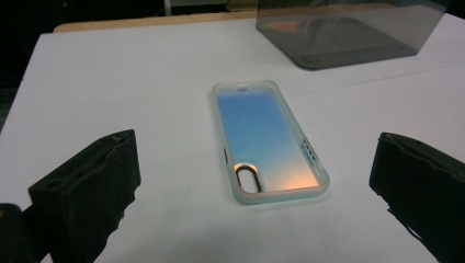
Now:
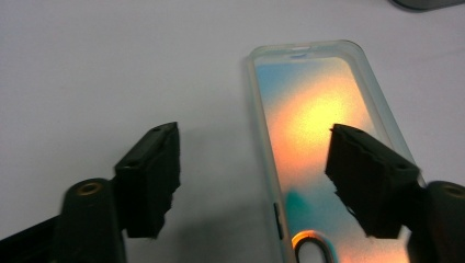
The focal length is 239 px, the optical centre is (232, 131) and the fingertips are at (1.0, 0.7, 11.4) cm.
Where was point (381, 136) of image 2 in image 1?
[289, 124]
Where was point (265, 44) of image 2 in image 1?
[221, 81]
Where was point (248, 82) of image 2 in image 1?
[212, 102]
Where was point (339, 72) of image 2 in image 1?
[265, 97]
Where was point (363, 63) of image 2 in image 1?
[278, 91]
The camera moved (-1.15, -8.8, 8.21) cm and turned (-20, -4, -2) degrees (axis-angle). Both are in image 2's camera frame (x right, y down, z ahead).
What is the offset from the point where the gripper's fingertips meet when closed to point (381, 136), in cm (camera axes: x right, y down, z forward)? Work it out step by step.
In image 1: (289, 124)
Lens distortion: small
Without the rotation = (289, 124) rotated by (20, 4, 2) degrees = (314, 38)
Disparity in y = 38 - 136 = -98 px
Pixels from centre = 38 - 131 = -93 px
Depth = (focal length * move down - pixels from centre * move ahead) / disparity = (239 * (-8.8) - (-93) * 8.21) / (-98) = (-2103.2 - (-763.53)) / (-98) = -1339.67 / (-98) = 13.7 cm
Right of the camera = (x - centre x) * depth / focal length = (381 - 232) * 13.7 / 239 = 8.5 cm
Down from the camera = (y - centre y) * depth / focal length = (136 - 131) * 13.7 / 239 = 0.3 cm
Offset = (right, down, depth) - fingertips = (8.5, 0.3, 13.7) - (1.0, 0.7, 11.4) = (7.5, -0.4, 2.3) cm
Would the fingertips close on that exact spot? no
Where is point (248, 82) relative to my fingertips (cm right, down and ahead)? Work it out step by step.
In image 1: (212, 102)
Lens distortion: small
Without the rotation = (212, 102) rotated by (20, 4, 2) degrees = (230, 9)
Disparity in y = 9 - 82 = -73 px
Pixels from centre = 9 - 131 = -122 px
Depth = (focal length * move down - pixels from centre * move ahead) / disparity = (239 * (-8.8) - (-122) * 8.21) / (-73) = (-2103.2 - (-1001.62)) / (-73) = -1101.58 / (-73) = 15.1 cm
Right of the camera = (x - centre x) * depth / focal length = (248 - 232) * 15.1 / 239 = 1.0 cm
Down from the camera = (y - centre y) * depth / focal length = (82 - 131) * 15.1 / 239 = -3.1 cm
Offset = (right, down, depth) - fingertips = (1.0, -3.1, 15.1) - (1.0, 0.7, 11.4) = (0.0, -3.8, 3.7) cm
Would the fingertips close on that exact spot? no
